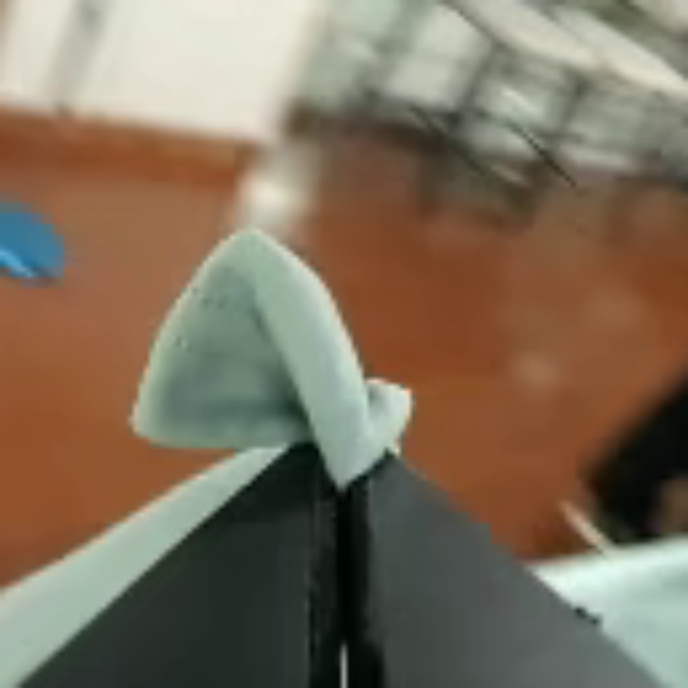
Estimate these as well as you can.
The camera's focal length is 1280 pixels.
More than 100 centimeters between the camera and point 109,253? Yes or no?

Yes

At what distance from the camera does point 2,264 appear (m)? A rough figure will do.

Roughly 2.04 meters.

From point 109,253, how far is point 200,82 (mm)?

I get 527 millimeters.

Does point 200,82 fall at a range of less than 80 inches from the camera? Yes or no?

No

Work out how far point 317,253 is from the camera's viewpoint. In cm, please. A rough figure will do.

About 260 centimeters.

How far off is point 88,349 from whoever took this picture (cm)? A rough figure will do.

Maybe 196 centimeters.

